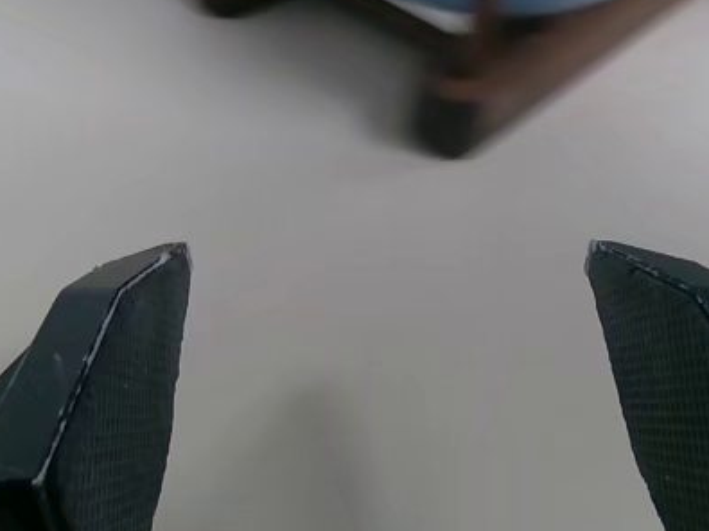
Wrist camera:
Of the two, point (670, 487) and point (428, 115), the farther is point (428, 115).
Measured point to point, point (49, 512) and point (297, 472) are 65mm apart.
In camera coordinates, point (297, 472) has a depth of 121mm.
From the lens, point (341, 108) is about 206mm away.
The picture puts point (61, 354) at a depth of 68mm.
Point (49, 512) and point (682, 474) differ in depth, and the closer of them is point (49, 512).
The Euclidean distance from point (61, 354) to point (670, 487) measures 68mm.
